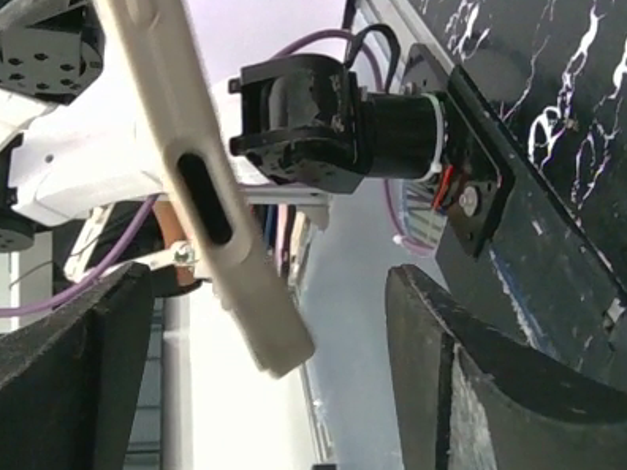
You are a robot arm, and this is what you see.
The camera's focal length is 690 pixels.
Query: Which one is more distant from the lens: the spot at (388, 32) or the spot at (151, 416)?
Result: spot at (151, 416)
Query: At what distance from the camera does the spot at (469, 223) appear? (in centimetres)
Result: 46.1
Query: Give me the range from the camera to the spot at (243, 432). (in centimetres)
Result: 253.8
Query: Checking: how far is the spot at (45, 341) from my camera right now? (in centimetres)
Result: 9.6
